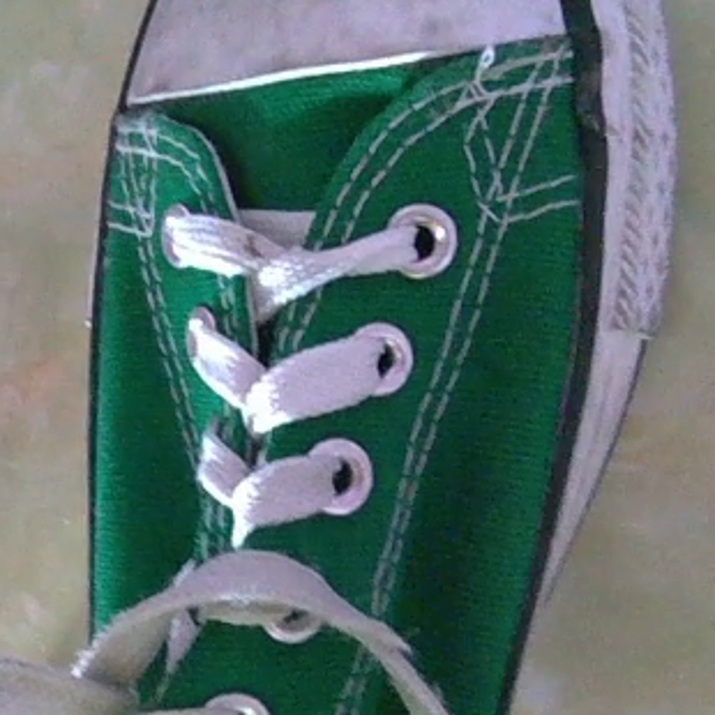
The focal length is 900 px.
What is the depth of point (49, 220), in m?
0.197
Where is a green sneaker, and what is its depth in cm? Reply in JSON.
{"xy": [388, 192], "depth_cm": 11.7}
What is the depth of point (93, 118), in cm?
19.2
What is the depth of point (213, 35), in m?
0.132
